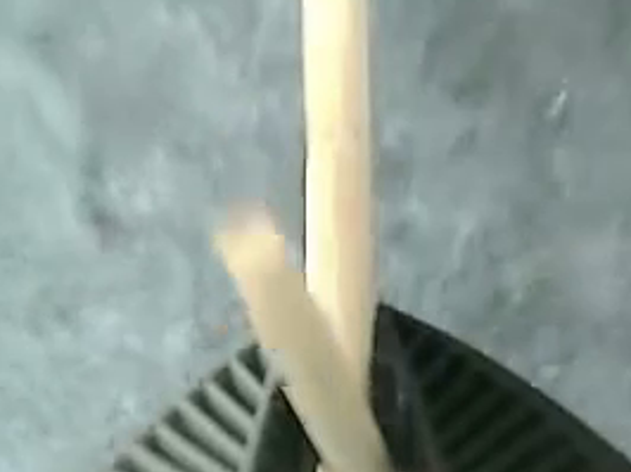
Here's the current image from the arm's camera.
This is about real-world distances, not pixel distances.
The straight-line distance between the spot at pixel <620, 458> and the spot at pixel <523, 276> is 3.6 inches.
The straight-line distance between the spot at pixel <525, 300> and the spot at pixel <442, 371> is 3.1 inches.
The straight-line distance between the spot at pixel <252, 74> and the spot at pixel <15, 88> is 1.6 inches.
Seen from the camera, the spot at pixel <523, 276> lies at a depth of 7.6 inches.
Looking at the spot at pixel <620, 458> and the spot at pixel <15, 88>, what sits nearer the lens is the spot at pixel <620, 458>.
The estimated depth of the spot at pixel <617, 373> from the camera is 7.8 inches.
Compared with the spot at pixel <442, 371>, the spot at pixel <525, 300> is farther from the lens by 2.9 inches.
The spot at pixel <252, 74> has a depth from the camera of 7.2 inches.
